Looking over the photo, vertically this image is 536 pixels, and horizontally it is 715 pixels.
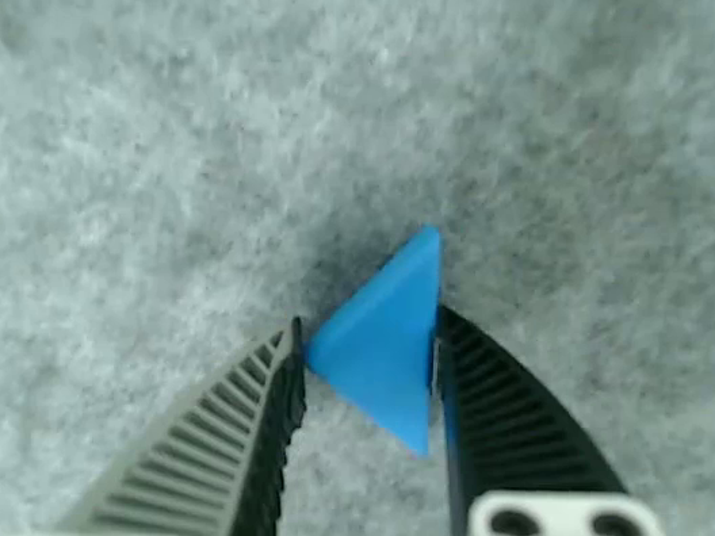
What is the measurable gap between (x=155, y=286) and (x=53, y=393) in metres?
0.032

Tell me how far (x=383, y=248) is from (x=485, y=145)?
0.086ft

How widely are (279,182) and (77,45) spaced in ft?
0.127

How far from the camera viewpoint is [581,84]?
0.103 meters

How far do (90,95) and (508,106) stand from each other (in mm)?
71

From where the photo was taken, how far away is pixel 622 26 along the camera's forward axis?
9.9 centimetres

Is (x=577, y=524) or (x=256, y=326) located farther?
(x=256, y=326)

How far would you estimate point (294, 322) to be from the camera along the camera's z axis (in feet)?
0.381

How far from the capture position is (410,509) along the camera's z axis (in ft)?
0.443

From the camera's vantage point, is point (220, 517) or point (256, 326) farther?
point (256, 326)

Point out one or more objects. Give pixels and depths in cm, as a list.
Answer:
- light blue triangle (387, 336): 11.4 cm

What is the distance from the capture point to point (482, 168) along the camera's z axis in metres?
0.108

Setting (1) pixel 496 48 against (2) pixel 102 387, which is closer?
(1) pixel 496 48

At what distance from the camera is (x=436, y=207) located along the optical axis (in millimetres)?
110

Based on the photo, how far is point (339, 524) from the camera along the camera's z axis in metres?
0.136

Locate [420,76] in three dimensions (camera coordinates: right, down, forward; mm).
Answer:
(11, -32, 102)

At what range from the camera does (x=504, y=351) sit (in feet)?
0.347

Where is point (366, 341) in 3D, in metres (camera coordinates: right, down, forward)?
(0.002, 0.014, 0.114)
